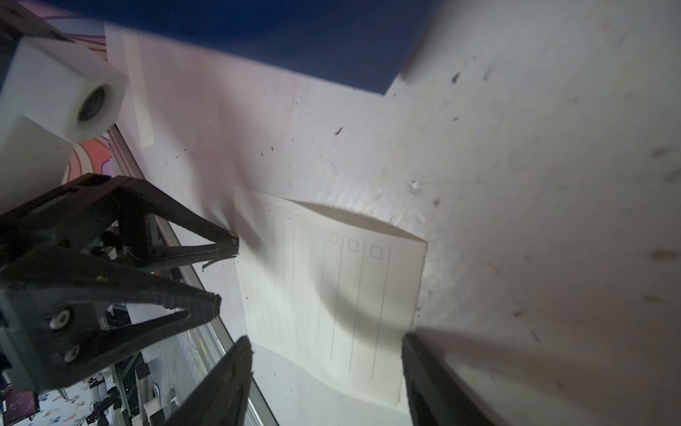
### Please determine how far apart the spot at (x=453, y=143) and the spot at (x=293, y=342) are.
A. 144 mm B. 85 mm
A. 144 mm

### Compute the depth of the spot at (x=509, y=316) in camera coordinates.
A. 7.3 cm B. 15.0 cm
A. 7.3 cm

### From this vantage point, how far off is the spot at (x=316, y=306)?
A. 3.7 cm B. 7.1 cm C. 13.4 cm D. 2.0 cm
C. 13.4 cm

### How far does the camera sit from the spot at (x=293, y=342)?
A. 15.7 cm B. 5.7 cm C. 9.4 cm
A. 15.7 cm

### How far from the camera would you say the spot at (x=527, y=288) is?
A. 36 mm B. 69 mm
B. 69 mm

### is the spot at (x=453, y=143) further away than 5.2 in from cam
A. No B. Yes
A. No

